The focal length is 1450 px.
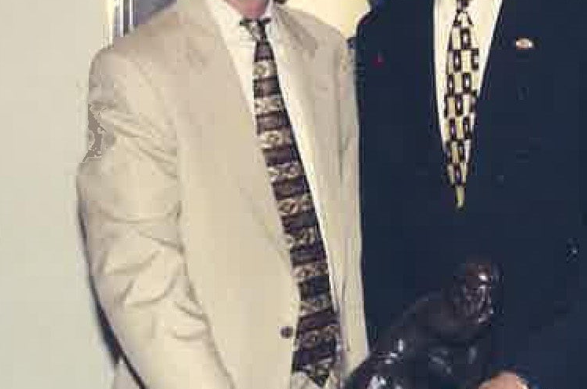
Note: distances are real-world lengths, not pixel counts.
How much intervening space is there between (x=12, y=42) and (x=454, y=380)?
186 centimetres

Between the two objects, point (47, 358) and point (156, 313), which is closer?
point (156, 313)

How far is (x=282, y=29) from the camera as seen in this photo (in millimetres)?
2863

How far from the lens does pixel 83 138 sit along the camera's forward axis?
12.1 feet

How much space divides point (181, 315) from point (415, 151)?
0.55m

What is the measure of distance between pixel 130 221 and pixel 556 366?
2.53 feet

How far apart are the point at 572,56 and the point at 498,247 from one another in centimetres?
37

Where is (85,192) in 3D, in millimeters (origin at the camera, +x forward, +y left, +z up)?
(2593, 368, 4)

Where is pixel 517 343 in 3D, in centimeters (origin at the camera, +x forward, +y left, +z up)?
(255, -40, -26)

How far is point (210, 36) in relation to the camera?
272 cm

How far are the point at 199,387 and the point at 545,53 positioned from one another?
0.86m

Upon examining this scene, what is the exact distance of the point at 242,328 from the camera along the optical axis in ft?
8.56

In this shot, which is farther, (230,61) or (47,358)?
(47,358)

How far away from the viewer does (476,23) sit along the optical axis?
2705 millimetres

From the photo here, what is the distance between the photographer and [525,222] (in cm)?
255

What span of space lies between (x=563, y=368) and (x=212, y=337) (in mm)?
614

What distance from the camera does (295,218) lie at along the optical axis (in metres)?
2.67

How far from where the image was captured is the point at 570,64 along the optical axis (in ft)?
8.44

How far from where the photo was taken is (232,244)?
2.61 m

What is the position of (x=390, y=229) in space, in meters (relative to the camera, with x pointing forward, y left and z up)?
(2.71, -0.18, -0.07)

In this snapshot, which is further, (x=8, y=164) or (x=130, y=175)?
(x=8, y=164)
